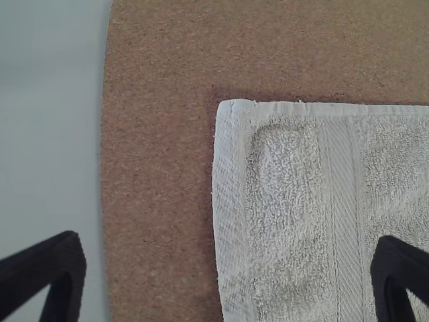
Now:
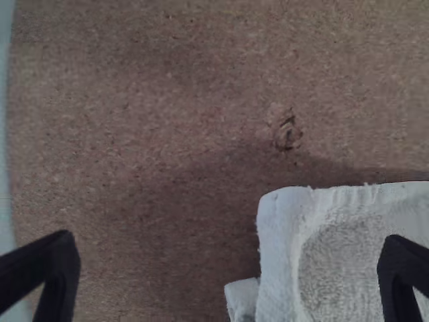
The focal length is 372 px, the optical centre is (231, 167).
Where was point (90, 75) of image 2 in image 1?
[176, 196]
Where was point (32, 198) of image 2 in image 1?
[130, 289]
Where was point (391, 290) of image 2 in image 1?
on the gripper
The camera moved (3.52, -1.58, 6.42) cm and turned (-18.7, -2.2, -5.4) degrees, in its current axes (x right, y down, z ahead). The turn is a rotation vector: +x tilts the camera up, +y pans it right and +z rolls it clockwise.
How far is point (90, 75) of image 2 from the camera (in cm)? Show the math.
In image 1: (176, 196)
Lens distortion: too large to triangulate
Depth by eye: about 13.3 cm
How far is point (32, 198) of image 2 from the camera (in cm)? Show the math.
In image 1: (130, 289)
Lens distortion: too large to triangulate
Depth by eye: about 14.1 cm
